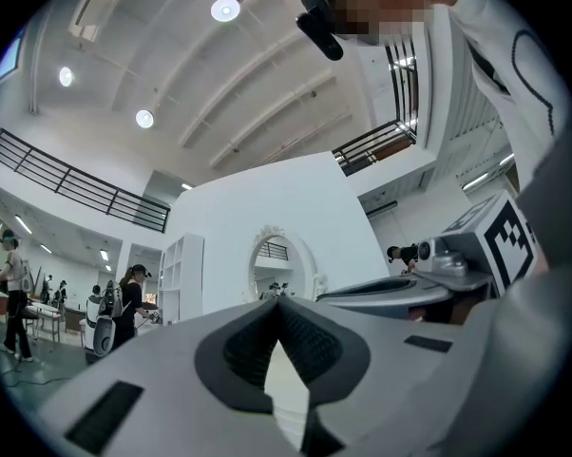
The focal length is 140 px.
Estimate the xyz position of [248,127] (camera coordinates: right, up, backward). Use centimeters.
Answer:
(-123.2, 341.3, -412.9)

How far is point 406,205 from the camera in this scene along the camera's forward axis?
8.373 feet

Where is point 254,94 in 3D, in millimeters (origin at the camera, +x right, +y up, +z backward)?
(-900, 4040, -3274)

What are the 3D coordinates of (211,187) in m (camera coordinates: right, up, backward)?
(-1.171, 0.646, -2.038)

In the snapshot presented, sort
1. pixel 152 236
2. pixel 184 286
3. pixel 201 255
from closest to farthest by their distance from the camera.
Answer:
pixel 184 286, pixel 201 255, pixel 152 236

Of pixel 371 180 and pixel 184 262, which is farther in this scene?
pixel 371 180

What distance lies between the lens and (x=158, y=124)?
9.747 feet

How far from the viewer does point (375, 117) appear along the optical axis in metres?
3.171

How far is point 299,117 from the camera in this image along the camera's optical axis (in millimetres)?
4108

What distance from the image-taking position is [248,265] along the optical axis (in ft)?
3.431

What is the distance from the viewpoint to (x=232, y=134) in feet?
14.007

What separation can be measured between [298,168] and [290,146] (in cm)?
461.9

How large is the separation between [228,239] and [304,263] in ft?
2.890

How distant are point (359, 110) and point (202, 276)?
5.817 m

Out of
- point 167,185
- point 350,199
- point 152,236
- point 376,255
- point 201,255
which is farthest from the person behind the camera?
point 167,185

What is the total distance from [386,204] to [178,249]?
369.8 cm

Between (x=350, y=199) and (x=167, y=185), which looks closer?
(x=350, y=199)

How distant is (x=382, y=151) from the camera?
8.225 ft

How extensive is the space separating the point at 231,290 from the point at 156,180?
4.823 m

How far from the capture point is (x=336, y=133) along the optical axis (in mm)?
4658

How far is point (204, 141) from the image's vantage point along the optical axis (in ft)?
13.746

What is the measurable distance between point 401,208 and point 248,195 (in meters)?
3.080

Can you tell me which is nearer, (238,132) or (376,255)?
(376,255)
